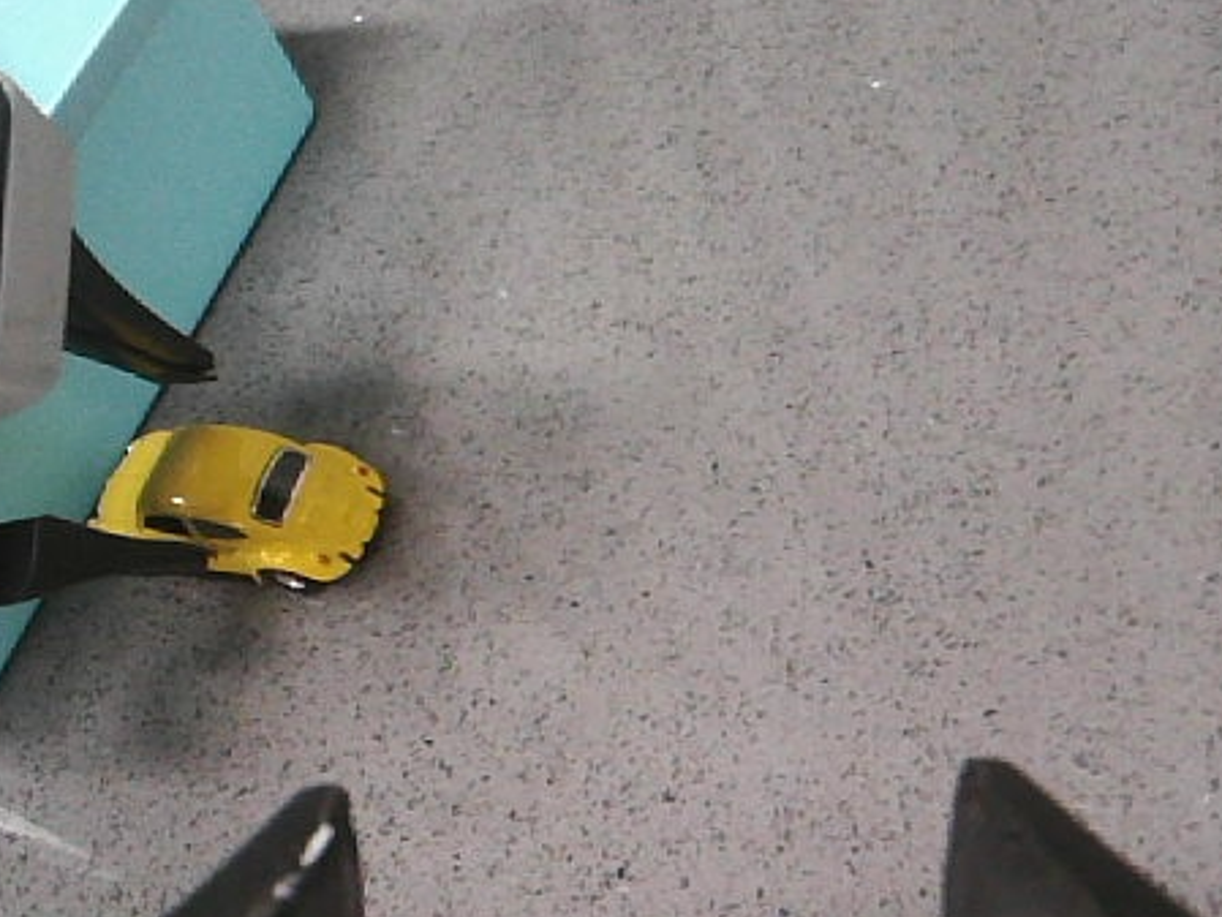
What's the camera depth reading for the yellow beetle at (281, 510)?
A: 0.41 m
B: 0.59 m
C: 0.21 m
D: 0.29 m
A
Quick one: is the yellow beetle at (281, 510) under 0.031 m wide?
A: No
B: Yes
A
